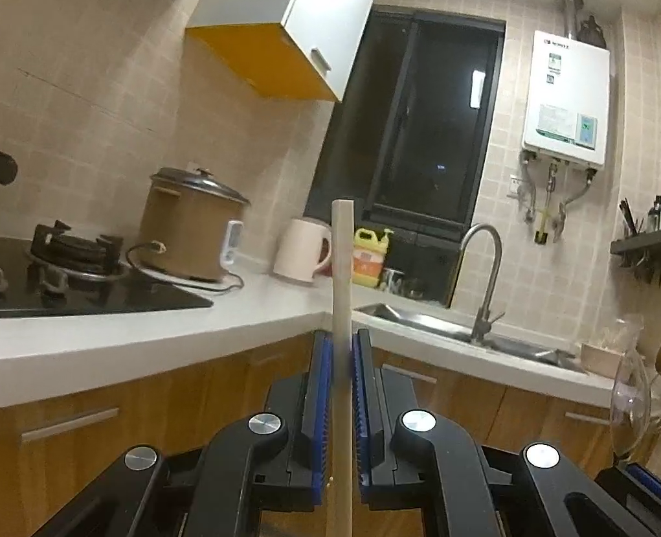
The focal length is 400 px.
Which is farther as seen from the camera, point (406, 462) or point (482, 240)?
point (482, 240)

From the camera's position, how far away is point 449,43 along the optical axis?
61.55 inches

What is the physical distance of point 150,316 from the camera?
0.534 metres

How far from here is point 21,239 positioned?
71.0 centimetres

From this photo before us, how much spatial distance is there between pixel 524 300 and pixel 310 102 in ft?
3.759

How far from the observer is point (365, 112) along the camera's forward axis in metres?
1.700

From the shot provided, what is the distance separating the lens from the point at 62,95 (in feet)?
2.338

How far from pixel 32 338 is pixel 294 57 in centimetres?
105.3

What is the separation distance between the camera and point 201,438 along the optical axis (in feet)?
2.092

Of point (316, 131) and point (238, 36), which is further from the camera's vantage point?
point (316, 131)

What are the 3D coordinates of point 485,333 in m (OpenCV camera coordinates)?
(0.526, 0.228, 1.278)

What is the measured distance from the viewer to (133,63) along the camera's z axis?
34.31 inches

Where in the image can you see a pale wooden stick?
[341,284]

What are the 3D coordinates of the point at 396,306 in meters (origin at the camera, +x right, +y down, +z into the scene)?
(0.242, 0.139, 1.449)

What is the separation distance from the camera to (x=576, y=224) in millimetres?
1336

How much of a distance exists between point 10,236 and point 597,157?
1831mm

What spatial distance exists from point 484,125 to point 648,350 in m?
1.078

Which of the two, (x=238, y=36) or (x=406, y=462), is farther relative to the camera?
(x=238, y=36)
